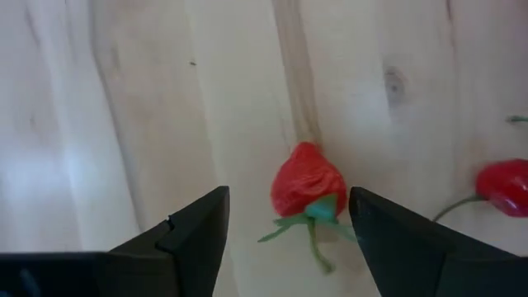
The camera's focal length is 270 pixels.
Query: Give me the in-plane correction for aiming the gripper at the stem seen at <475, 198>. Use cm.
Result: right: 8.3, down: 0.5
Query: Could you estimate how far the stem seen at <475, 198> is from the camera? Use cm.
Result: 11.7
